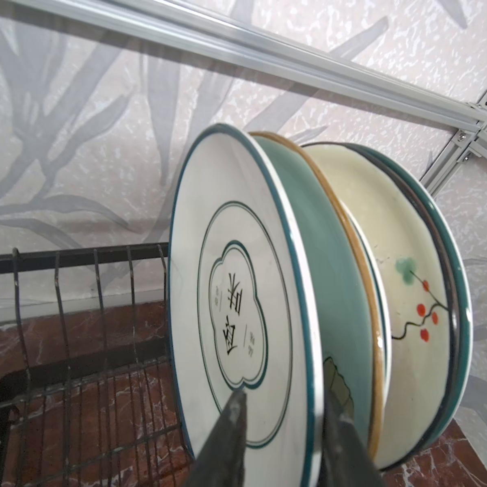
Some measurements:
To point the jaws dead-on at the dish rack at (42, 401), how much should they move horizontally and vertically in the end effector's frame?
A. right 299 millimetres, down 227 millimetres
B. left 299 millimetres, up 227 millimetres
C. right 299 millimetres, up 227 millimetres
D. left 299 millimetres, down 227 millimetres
D. left 299 millimetres, down 227 millimetres
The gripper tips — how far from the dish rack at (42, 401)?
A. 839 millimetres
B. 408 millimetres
B. 408 millimetres
